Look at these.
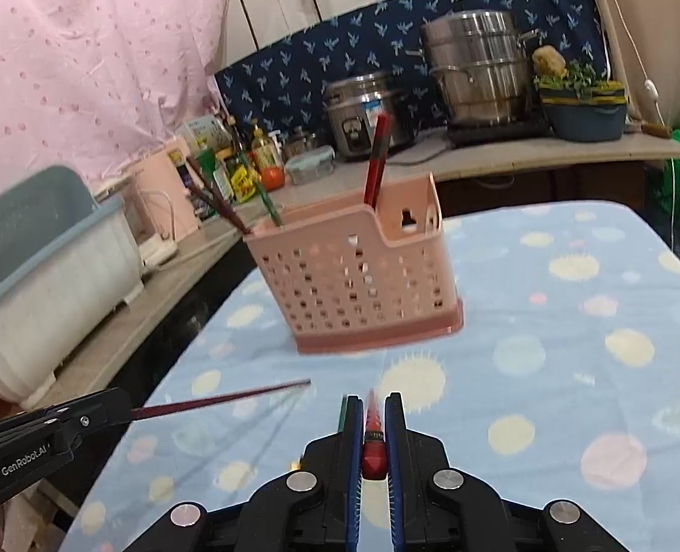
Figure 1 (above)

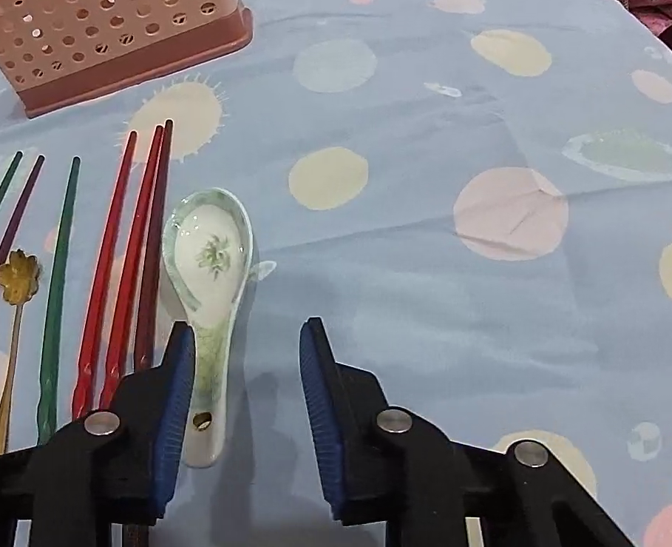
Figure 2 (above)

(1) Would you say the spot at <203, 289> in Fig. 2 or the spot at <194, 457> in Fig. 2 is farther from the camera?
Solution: My answer is the spot at <203, 289> in Fig. 2.
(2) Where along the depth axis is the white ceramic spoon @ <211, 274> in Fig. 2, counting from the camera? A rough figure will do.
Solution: About 174 mm.
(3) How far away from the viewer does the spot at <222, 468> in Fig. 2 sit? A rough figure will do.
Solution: Around 140 mm.
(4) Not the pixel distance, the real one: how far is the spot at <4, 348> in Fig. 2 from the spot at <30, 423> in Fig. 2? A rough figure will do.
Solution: 46 mm
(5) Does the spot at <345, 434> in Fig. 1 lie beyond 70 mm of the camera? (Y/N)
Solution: Y
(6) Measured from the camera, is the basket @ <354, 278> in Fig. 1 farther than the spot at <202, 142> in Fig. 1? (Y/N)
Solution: N
